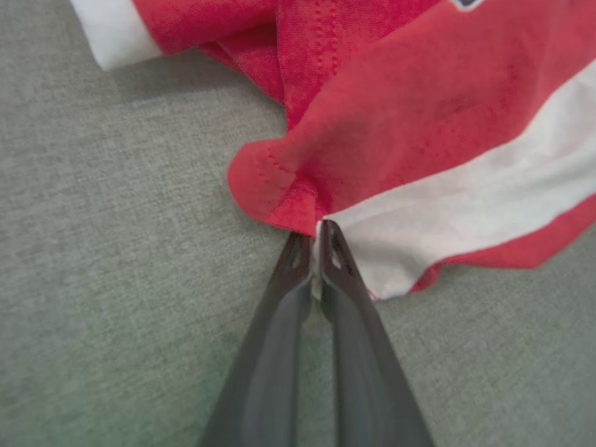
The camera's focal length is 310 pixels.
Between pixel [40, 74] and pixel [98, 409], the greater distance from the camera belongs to pixel [40, 74].
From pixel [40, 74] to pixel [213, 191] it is 7 centimetres.
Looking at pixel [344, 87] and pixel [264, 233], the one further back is pixel [264, 233].
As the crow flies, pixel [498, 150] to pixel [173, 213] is 10 centimetres.
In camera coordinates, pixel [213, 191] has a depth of 10 centimetres.
